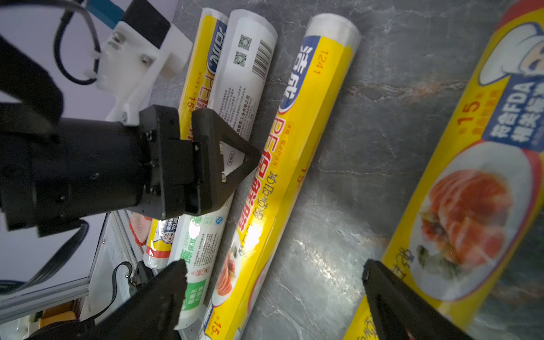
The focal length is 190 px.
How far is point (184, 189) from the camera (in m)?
0.131
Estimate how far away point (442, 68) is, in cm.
12.1
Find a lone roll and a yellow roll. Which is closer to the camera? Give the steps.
Lone roll: at (471, 177), depth ≈ 8.5 cm
Yellow roll: at (291, 148), depth ≈ 14.2 cm
Comparison: 8.5 < 14.2
Answer: lone roll
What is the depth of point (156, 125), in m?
0.110
